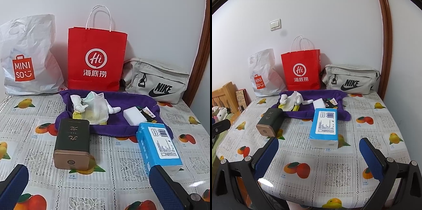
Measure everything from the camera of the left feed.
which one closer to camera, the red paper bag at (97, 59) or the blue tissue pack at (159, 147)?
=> blue tissue pack
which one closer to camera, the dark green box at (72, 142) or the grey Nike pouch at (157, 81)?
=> dark green box
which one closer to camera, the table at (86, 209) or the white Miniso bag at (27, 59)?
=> table
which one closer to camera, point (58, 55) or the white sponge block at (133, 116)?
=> white sponge block at (133, 116)
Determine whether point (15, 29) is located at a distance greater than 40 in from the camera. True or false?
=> False
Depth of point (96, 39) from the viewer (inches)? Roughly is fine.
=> 21
